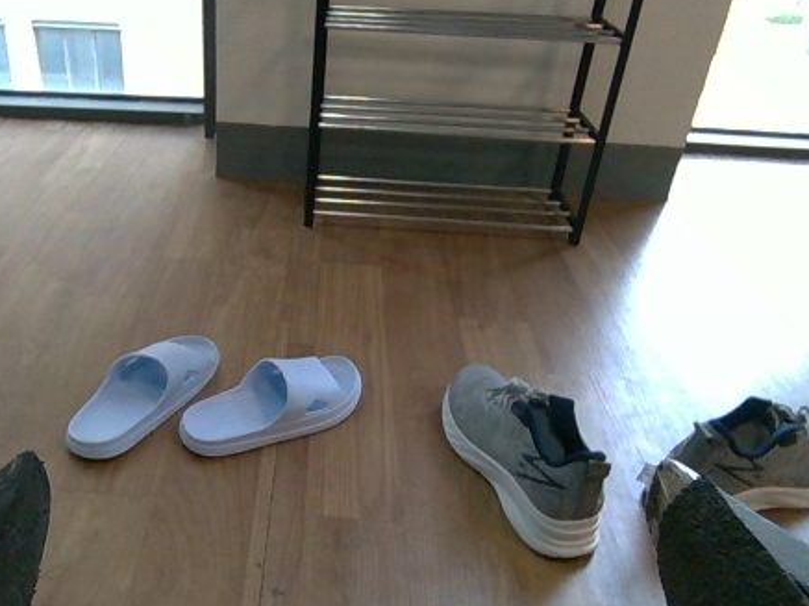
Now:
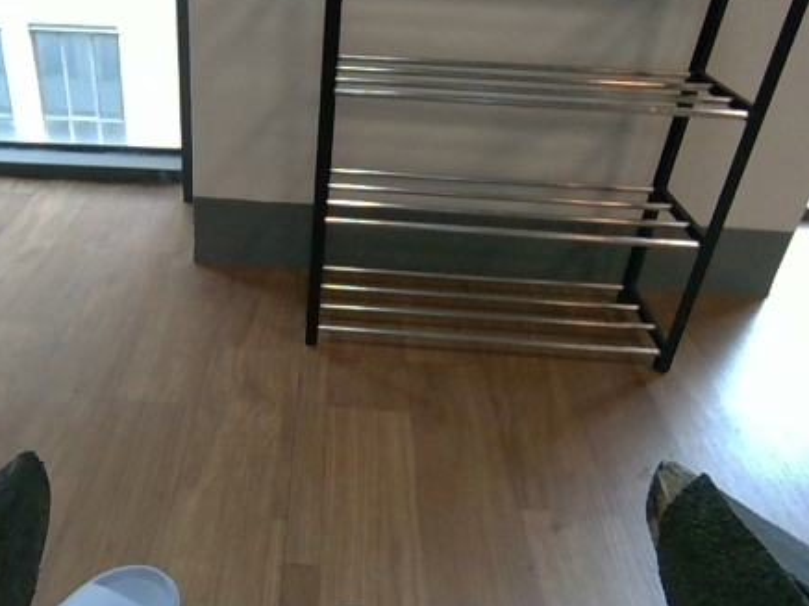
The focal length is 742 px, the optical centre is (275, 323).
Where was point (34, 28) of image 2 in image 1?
[38, 26]
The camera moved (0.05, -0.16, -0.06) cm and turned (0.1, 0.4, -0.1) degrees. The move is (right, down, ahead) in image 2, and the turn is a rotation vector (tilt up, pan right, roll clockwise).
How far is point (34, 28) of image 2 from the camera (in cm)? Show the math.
Match in image 1: (38, 26)
Lens distortion: small
With the camera's turn undone = (38, 26) rotated by (-0.1, -0.4, 0.1) degrees = (33, 26)
Shift in y = 26 - 28 = -2 px, too small to triangulate
Depth by eye ≈ 170.1 cm
